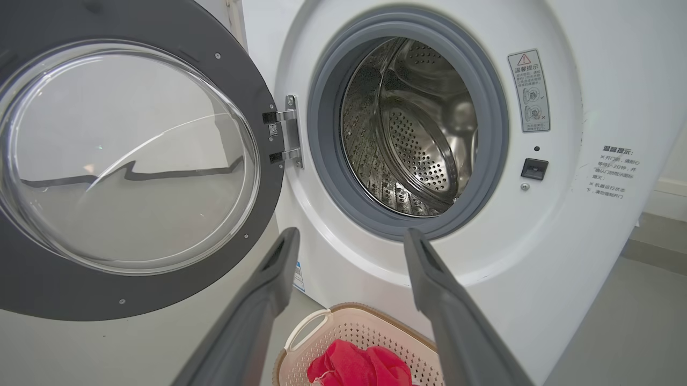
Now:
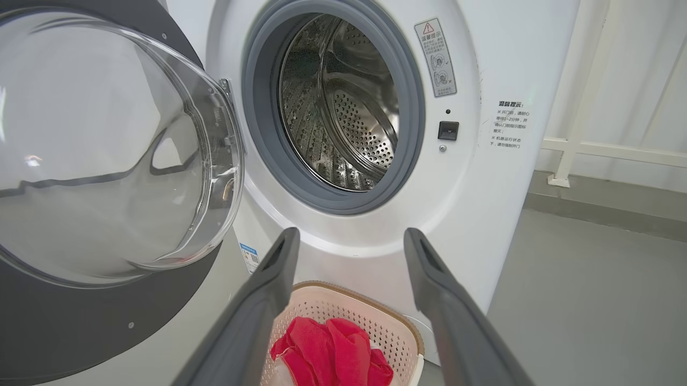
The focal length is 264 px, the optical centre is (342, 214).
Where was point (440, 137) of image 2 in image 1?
[523, 174]
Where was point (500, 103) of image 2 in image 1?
[605, 147]
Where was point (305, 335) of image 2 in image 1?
[345, 361]
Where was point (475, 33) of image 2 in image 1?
[584, 70]
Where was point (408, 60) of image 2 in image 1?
[496, 91]
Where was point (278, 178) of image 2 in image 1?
[332, 196]
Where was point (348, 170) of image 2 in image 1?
[396, 189]
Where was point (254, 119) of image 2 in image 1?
[315, 136]
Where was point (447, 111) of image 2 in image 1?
[536, 148]
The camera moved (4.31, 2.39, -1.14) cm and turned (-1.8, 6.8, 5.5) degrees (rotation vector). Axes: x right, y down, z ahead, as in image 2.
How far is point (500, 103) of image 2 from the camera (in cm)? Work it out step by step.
Match in image 1: (605, 147)
Lens distortion: too large to triangulate
Depth by eye ≈ 27.0 cm
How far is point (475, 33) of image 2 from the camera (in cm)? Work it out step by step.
Match in image 1: (584, 70)
Lens distortion: too large to triangulate
Depth by eye ≈ 25.5 cm
